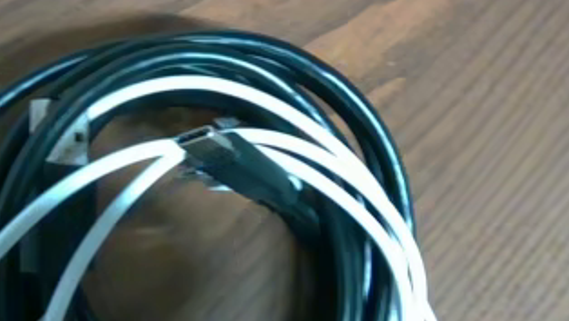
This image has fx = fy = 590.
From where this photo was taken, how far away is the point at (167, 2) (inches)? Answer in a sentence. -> The point at (167, 2) appears at a camera distance of 6.0 inches.
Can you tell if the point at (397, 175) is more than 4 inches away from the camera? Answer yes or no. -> Yes
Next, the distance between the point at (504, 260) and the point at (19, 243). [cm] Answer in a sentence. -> The distance of the point at (504, 260) from the point at (19, 243) is about 13.0 centimeters.
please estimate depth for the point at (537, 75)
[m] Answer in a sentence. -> The point at (537, 75) lies at roughly 0.193 meters from the camera.
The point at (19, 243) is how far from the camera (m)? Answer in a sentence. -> The distance from the camera to the point at (19, 243) is 0.101 meters.
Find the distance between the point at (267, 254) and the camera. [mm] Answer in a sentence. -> In this image, the depth of the point at (267, 254) is roughly 145 millimeters.
